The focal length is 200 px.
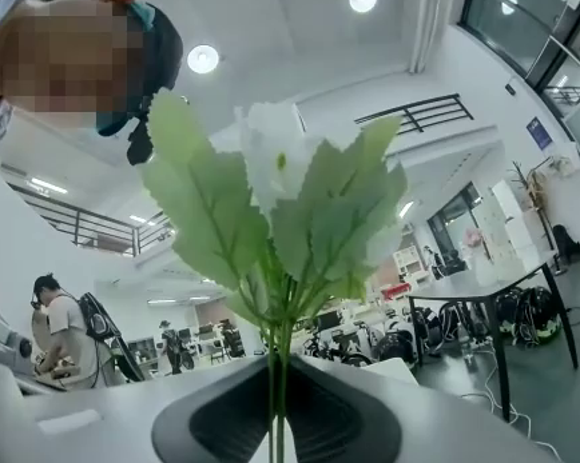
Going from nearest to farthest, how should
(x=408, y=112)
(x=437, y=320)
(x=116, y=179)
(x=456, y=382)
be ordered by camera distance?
(x=456, y=382)
(x=437, y=320)
(x=408, y=112)
(x=116, y=179)

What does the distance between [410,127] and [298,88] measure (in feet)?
7.763

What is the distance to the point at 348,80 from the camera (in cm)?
380.6

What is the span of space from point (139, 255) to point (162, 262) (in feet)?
2.410

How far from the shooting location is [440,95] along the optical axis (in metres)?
3.214

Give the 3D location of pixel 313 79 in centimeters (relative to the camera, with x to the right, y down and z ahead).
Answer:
(49.4, -323.8, 380.7)

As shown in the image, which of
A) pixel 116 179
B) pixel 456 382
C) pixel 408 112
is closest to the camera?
pixel 456 382

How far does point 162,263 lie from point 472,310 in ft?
15.883

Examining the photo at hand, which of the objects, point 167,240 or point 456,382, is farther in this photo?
point 167,240

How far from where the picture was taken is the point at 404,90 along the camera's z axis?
11.425 ft

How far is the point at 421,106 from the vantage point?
10.607 feet

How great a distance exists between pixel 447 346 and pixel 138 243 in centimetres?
590.4

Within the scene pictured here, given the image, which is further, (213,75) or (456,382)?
(213,75)

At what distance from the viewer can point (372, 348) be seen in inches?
76.87

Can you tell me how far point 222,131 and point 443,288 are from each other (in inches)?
185.06

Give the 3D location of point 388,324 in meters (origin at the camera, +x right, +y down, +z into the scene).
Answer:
(1.218, 1.126, 2.171)

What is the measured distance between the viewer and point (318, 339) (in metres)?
2.251

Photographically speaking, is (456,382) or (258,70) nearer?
(456,382)

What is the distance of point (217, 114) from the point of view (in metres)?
3.983

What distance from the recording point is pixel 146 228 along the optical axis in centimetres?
435.6

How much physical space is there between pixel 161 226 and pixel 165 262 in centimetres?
127.0

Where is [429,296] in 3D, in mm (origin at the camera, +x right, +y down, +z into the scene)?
(927, 411, 1134)

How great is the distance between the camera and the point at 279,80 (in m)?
3.798
